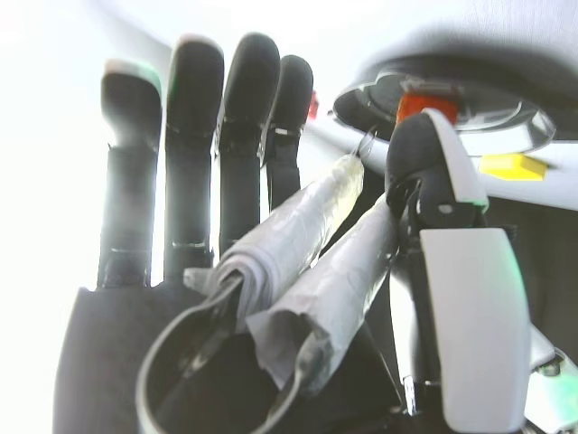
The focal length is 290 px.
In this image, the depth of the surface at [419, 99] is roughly 20.7 centimetres.
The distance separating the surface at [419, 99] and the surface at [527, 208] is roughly 41.3 centimetres.
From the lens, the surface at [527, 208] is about 47.3 centimetres away.
